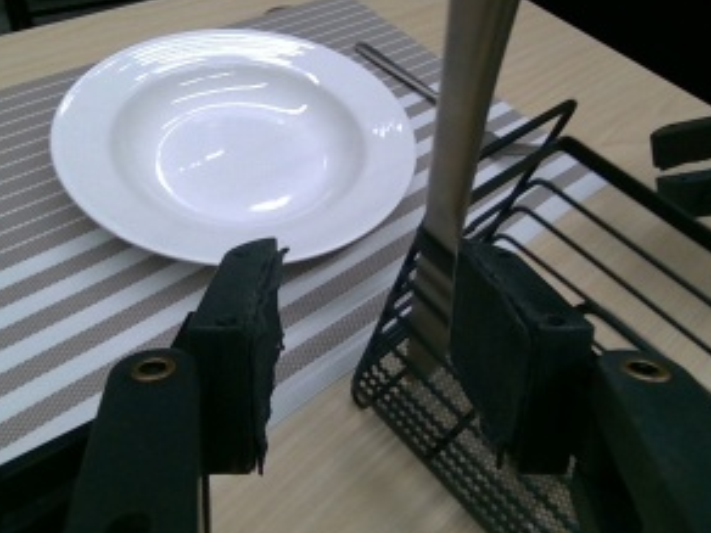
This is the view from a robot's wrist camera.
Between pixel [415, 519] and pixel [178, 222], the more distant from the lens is pixel [178, 222].
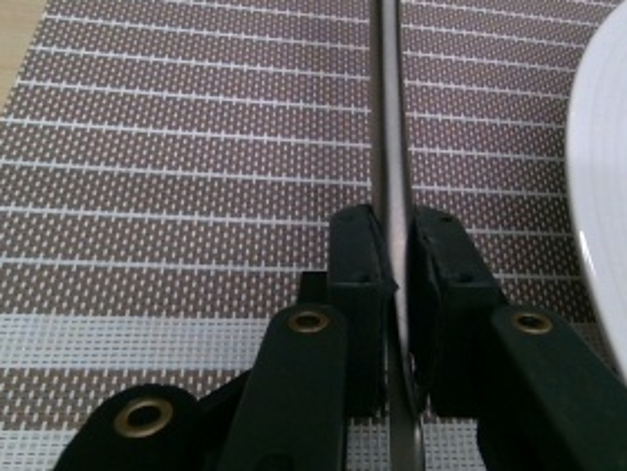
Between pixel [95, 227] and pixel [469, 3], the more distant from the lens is pixel [469, 3].
